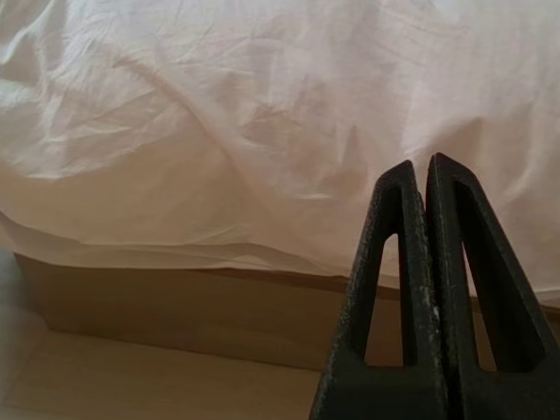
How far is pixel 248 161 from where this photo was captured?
0.529 metres

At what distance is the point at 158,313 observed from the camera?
93.0 cm

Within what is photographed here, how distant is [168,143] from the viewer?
535 mm

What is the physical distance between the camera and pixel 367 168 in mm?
513

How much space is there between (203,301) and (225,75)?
43.4 cm

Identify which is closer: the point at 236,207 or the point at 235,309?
the point at 236,207

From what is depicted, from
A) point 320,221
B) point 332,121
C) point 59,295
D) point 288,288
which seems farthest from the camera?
point 59,295

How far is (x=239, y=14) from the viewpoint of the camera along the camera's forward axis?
1.746 ft

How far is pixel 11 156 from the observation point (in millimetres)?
556

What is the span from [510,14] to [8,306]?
897 millimetres

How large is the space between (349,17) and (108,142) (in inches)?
8.90

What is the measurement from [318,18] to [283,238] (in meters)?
0.198

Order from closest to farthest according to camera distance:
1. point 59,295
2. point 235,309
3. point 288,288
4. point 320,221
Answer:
point 320,221 → point 288,288 → point 235,309 → point 59,295

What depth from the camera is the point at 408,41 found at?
19.95 inches

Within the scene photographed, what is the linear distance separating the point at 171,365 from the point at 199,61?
579 millimetres

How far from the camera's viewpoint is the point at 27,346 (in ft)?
3.304

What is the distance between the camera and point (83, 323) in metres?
0.991

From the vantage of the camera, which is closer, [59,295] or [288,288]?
[288,288]

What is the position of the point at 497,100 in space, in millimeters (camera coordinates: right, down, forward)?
(170, -86, 472)

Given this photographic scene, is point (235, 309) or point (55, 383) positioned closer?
point (235, 309)

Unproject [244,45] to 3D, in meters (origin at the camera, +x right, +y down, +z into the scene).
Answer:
(-0.028, -0.136, 0.522)

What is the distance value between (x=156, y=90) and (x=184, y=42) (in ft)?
0.153

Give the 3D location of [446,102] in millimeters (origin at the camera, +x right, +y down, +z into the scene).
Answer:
(133, -86, 486)
